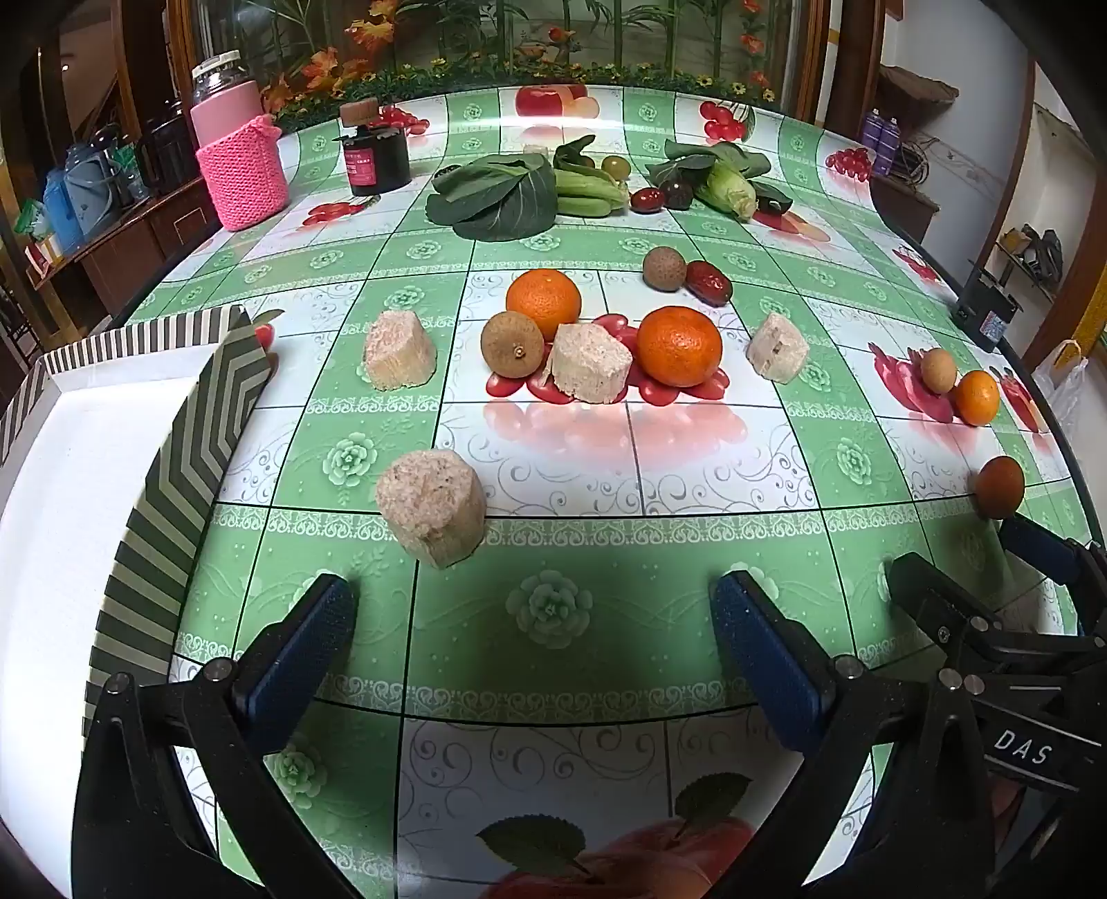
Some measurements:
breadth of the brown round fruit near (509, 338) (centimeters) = 2
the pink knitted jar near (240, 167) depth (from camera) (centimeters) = 25
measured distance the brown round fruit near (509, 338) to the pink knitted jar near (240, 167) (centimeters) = 34
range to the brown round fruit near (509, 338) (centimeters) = 15
